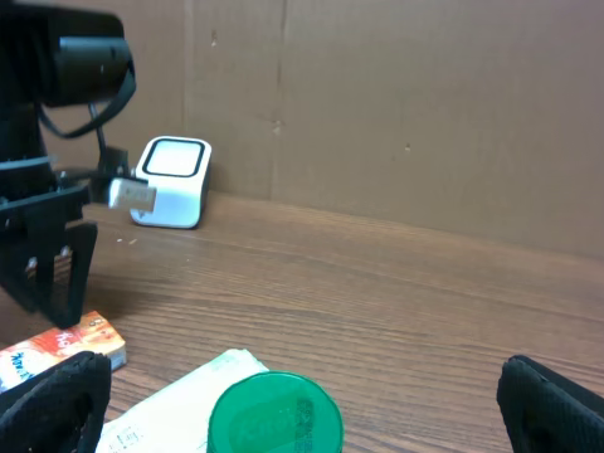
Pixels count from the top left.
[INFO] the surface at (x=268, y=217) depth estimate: 0.601 metres.
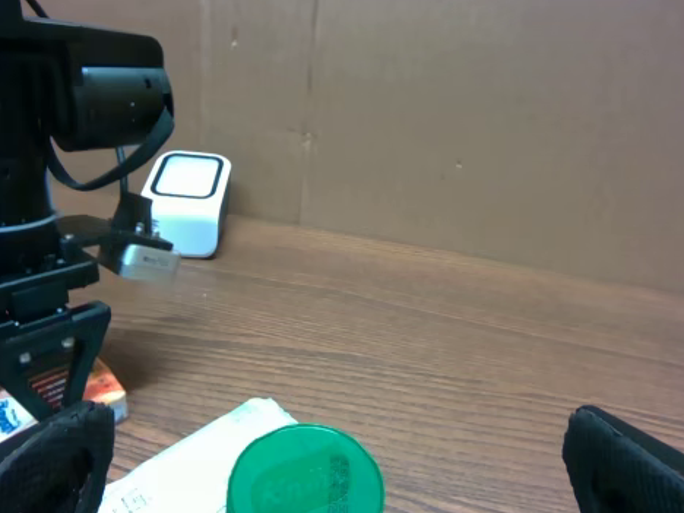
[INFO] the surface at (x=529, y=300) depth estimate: 0.535 metres.
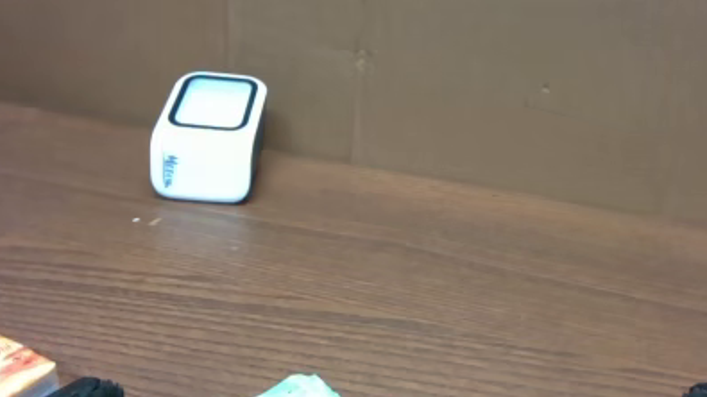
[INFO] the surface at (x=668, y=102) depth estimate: 0.544 metres.
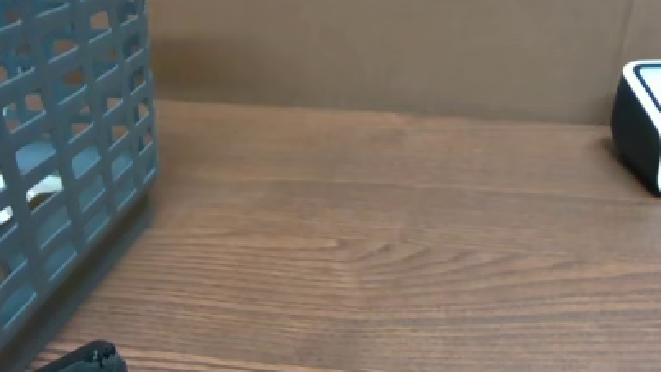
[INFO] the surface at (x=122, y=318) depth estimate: 0.353 metres.
